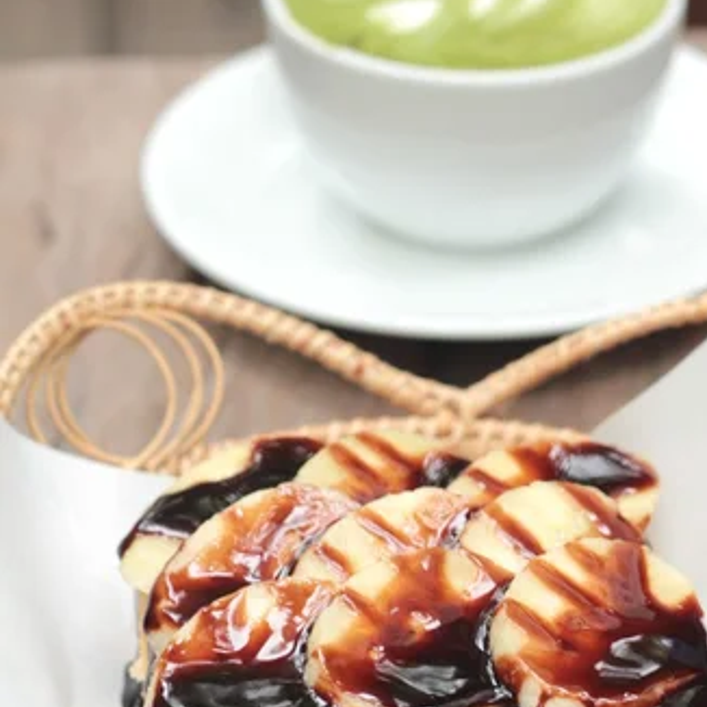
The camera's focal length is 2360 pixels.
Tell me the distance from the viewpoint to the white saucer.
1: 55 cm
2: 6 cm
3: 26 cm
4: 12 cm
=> 1
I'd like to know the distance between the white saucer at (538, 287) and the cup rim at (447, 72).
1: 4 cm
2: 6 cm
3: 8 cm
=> 2
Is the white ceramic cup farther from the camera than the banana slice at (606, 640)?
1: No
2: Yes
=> 2
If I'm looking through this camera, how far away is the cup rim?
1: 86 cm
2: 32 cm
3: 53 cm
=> 3
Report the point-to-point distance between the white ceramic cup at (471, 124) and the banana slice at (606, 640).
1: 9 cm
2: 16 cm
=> 2
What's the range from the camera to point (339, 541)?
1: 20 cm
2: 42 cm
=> 2
